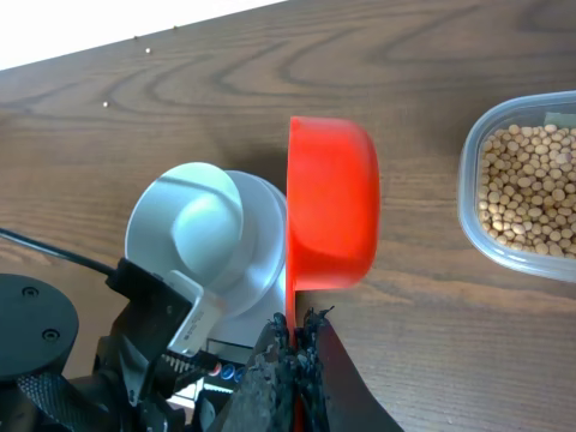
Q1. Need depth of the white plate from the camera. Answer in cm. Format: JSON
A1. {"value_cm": 35.3}

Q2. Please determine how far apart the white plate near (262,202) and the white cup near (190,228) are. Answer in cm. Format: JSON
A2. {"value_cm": 7.8}

